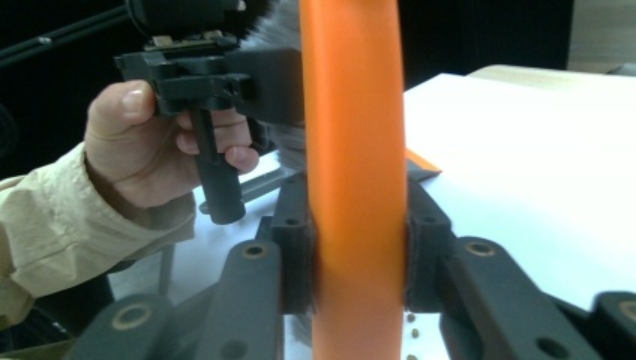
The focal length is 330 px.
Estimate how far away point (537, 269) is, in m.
0.210
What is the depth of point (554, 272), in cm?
20.4
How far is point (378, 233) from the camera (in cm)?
7.8
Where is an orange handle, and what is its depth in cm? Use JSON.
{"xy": [351, 60], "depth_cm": 7.3}
